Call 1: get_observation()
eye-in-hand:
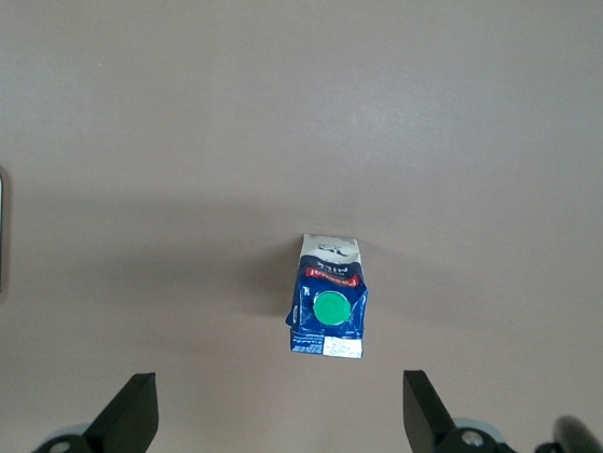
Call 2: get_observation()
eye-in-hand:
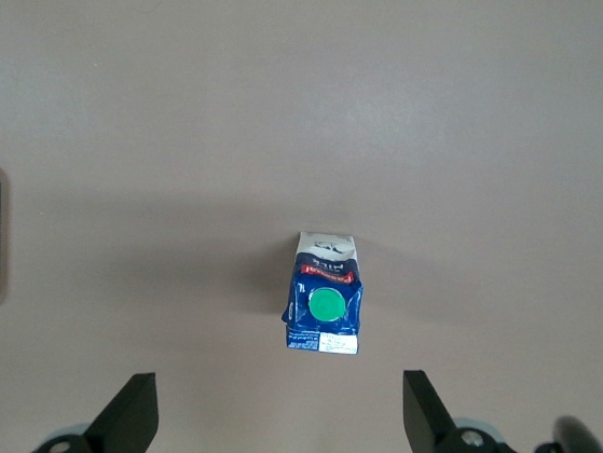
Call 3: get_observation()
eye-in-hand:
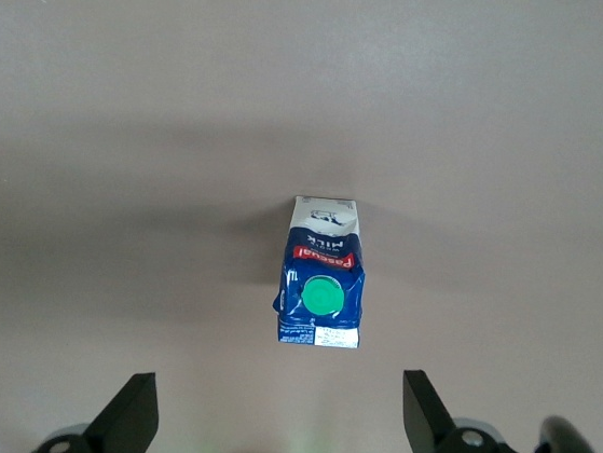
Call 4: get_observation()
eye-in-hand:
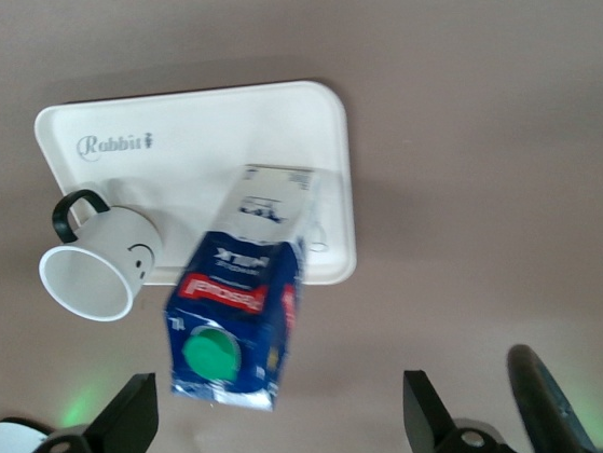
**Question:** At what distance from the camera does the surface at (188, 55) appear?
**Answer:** 0.368 meters

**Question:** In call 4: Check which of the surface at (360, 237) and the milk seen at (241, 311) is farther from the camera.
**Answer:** The surface at (360, 237)

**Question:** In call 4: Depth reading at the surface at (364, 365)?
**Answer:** 0.551 meters

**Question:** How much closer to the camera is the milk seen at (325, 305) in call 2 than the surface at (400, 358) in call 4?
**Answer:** 0.134 meters

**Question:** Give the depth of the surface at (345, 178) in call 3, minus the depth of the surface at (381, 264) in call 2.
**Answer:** -0.081 meters

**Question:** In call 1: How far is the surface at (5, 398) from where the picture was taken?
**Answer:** 0.646 meters

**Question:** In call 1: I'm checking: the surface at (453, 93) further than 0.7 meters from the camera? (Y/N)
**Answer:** N

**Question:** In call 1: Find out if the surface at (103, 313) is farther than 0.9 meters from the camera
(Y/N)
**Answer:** N

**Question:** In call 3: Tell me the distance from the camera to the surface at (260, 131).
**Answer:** 0.505 meters

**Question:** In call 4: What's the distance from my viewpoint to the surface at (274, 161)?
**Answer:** 0.406 meters

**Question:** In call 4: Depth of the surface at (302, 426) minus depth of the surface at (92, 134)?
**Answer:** 0.229 meters

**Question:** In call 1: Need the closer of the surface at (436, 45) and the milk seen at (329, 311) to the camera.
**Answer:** The milk seen at (329, 311)

